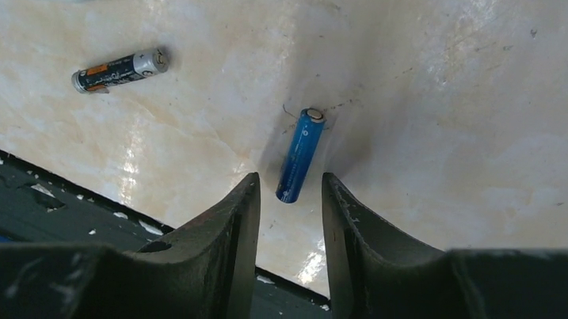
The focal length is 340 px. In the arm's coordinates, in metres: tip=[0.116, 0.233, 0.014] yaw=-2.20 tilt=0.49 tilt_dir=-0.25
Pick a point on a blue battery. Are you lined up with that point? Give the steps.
Blue battery: at (313, 120)
Where the gripper would land: (291, 178)
Gap right in the picture ≈ 0.010 m
Gap up in the picture ≈ 0.029 m
Picture right, in the arm's axes = (cos(yaw), sin(yaw)) = (cos(-2.20), sin(-2.20)) = (-0.589, -0.808)
Picture up, in the arm's axes = (-sin(yaw), cos(yaw)) = (0.808, -0.589)
Move = gap right · picture right + gap up · picture up = 0.010 · (-0.589, -0.808) + 0.029 · (0.808, -0.589) = (0.018, -0.025) m
Target = tip + move = (0.116, 0.233) + (0.018, -0.025) = (0.134, 0.208) m
Distance to move = √(0.018² + (-0.025)²) = 0.031 m
Lined up (within 0.02 m)? 0.031 ≥ 0.02, so no
